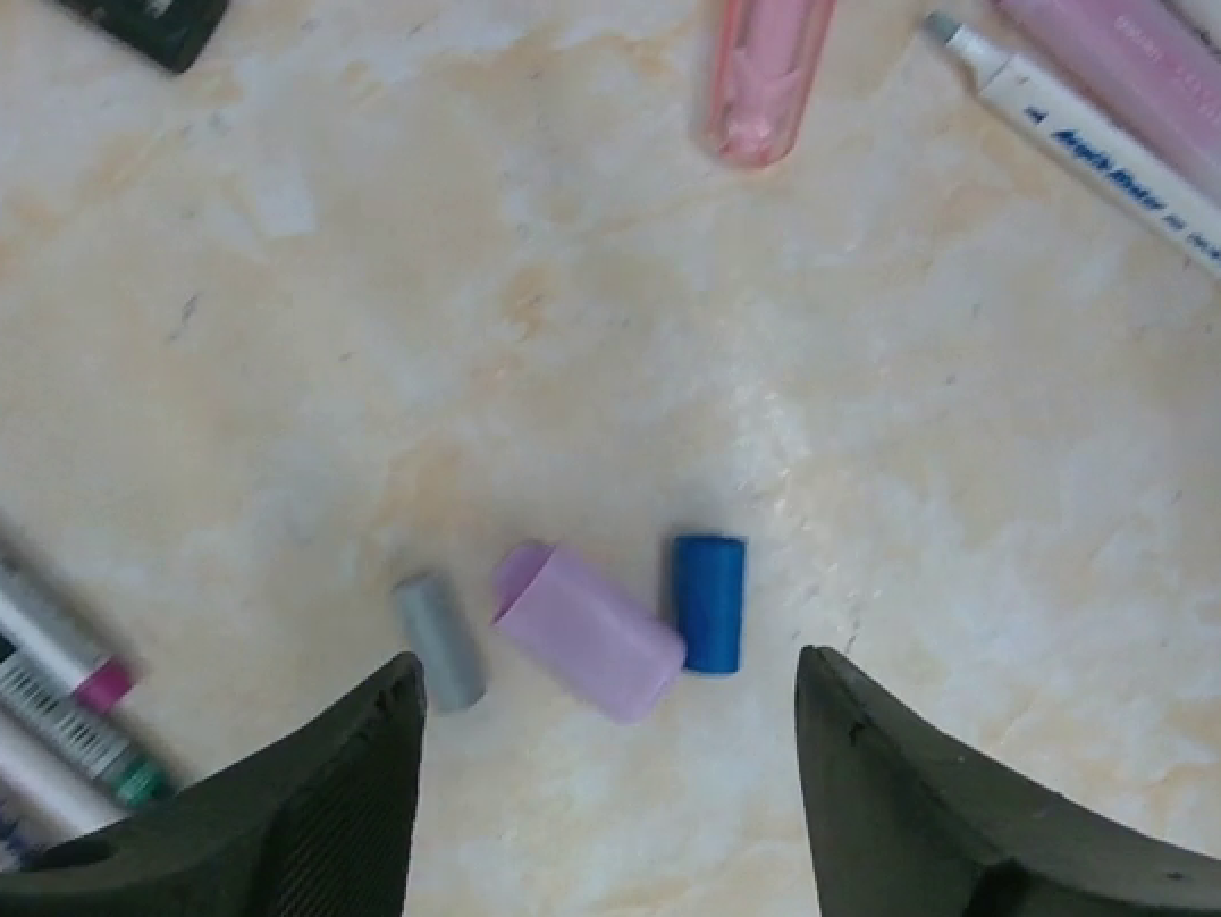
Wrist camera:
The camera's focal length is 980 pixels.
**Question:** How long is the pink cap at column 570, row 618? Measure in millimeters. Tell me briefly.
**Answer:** Probably 47 millimeters.

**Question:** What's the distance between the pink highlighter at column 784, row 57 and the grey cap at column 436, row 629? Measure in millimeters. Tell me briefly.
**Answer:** roughly 146 millimeters

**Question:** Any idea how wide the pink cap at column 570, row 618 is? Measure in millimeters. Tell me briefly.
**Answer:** About 23 millimeters across.

